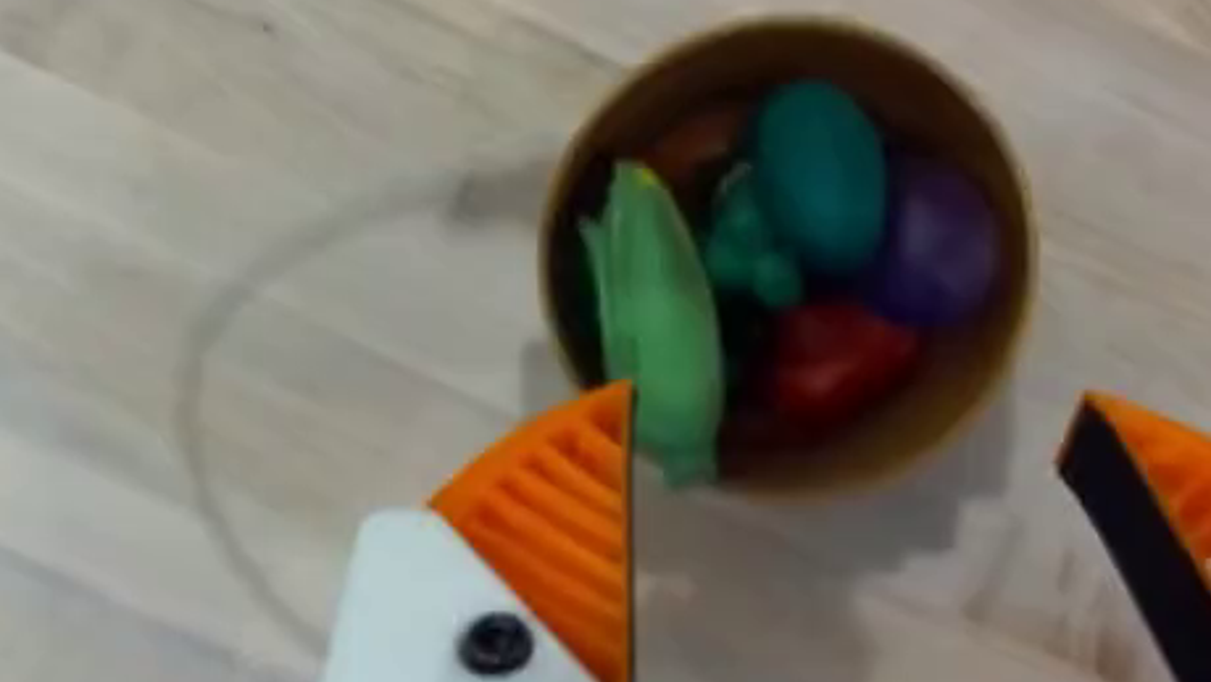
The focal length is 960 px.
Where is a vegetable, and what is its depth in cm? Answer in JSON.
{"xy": [656, 319], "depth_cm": 28.3}
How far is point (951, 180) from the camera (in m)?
0.299
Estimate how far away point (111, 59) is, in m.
0.387
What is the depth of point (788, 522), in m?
0.384
